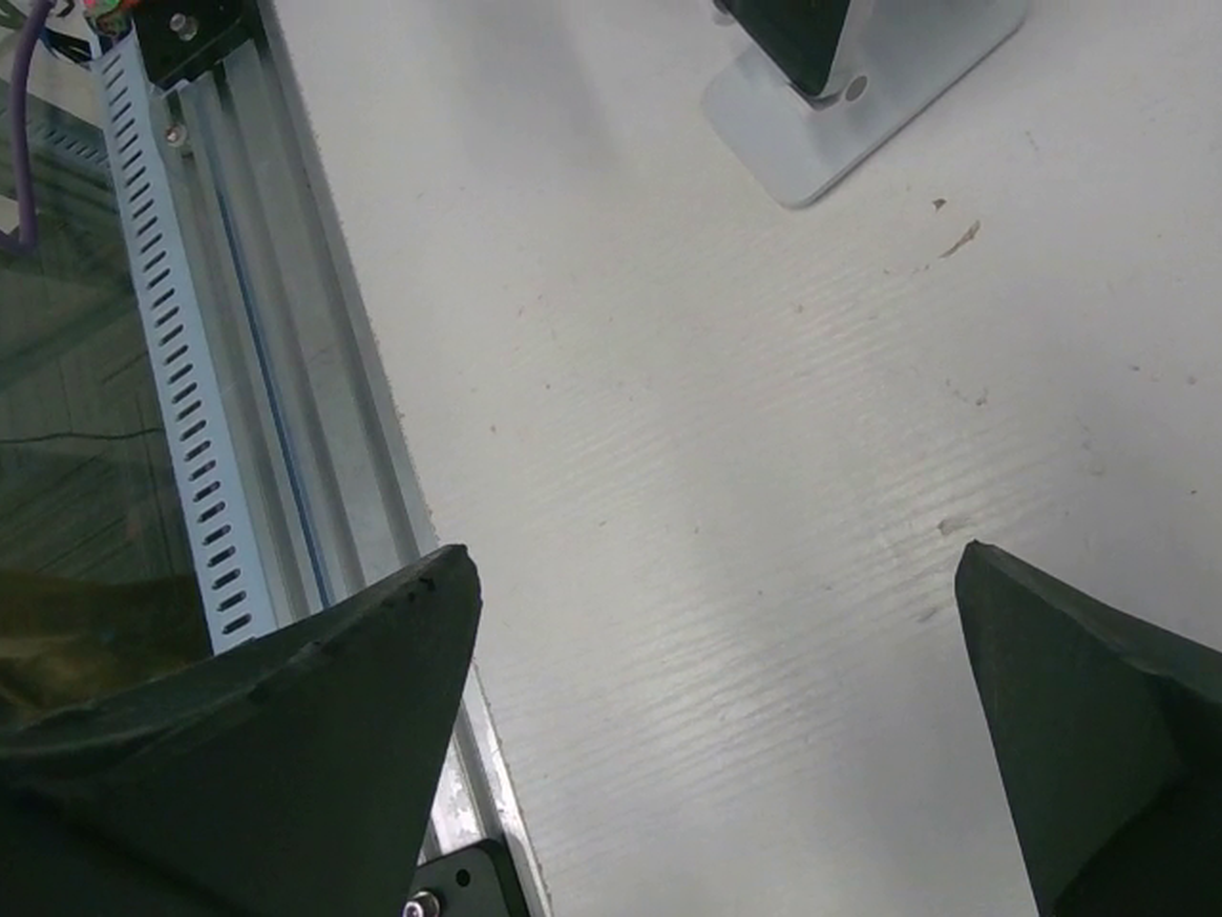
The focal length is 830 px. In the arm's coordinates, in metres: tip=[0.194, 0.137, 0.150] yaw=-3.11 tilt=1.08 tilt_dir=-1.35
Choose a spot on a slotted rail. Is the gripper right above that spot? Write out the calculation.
Slotted rail: at (205, 384)
Going straight down, the gripper lands at: (858, 584)
Offset right in the picture ≈ -0.314 m
Offset up in the picture ≈ 0.097 m
Picture right, in the arm's axes = (cos(yaw), sin(yaw)) = (cos(-3.11), sin(-3.11)) = (-1.000, -0.032)
Picture up, in the arm's axes = (-sin(yaw), cos(yaw)) = (0.032, -1.000)
Move = offset right × picture right + offset up × picture up = -0.314 × (-1.000, -0.032) + 0.097 × (0.032, -1.000) = (0.317, -0.087) m
Target = tip + move = (0.194, 0.137) + (0.317, -0.087) = (0.511, 0.050) m
Distance to move = √(0.317² + (-0.087)²) = 0.329 m
Lined up (within 0.02 m)? 0.329 ≥ 0.02, so no
